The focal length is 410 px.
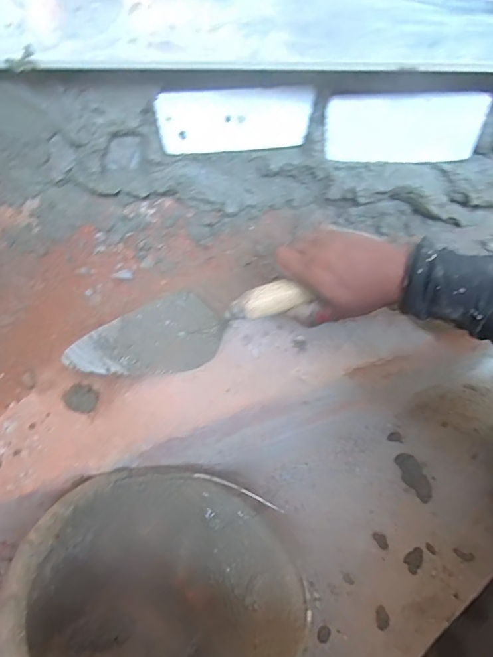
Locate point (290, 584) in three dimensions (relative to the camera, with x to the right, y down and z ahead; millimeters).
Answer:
(43, 250, 400)

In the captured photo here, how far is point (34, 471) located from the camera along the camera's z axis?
1.313 feet

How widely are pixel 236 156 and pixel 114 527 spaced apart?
0.47 m

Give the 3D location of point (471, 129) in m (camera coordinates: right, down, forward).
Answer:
(0.270, -0.240, 0.494)

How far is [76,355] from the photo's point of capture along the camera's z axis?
1.436 feet

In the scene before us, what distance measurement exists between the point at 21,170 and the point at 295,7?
43.7cm

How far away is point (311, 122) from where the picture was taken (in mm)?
524

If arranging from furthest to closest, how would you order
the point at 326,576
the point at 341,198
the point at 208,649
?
1. the point at 341,198
2. the point at 326,576
3. the point at 208,649

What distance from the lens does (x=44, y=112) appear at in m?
0.55

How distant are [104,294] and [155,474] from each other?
9.36 inches

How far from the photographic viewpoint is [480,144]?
0.50 meters

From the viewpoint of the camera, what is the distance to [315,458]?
575 mm

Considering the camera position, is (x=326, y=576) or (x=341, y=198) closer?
(x=326, y=576)

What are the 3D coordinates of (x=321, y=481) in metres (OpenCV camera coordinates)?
(0.102, 0.209, 0.561)

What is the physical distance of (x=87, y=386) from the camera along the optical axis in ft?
1.49

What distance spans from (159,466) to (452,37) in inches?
22.06

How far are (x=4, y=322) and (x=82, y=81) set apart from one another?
315 millimetres

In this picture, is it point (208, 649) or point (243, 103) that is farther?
point (243, 103)

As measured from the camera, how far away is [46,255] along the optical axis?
1.881 feet

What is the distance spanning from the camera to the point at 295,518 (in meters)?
0.53

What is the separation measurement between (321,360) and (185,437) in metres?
0.17

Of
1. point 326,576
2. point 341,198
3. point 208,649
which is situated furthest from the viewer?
point 341,198
